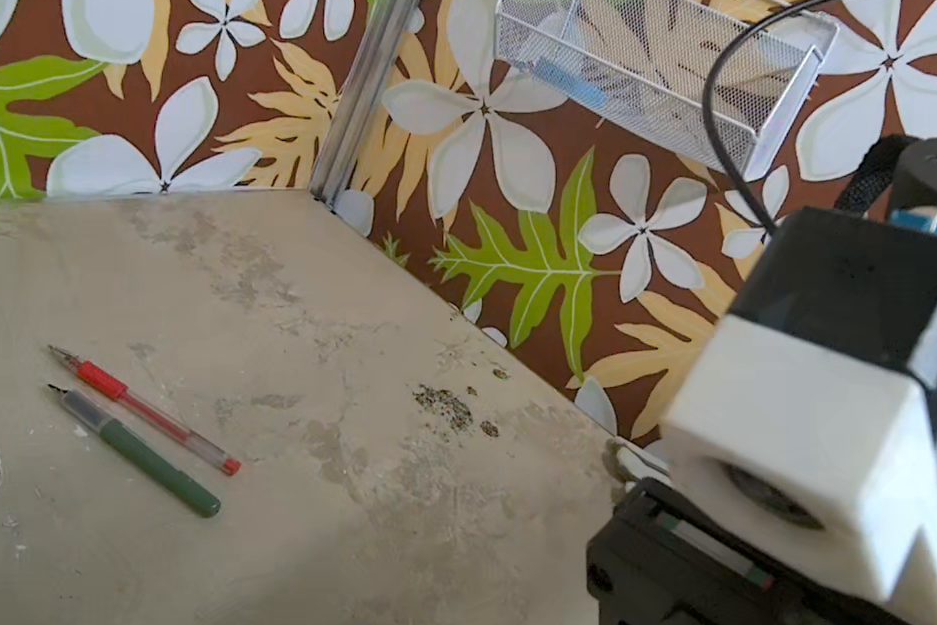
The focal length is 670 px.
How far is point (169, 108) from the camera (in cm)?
64.0
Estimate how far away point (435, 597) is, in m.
0.412
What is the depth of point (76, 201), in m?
0.571
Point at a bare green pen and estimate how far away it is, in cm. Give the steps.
Position in the image: (93, 416)
Endpoints: (53, 385), (216, 513)
Apparent size = √((216 − 53)² + (513 − 385)²) = 207 px
Real size ≈ 12.5 cm
Distance = focal length × real size / apparent size = 670 × 12.5 / 207 = 40.5 cm
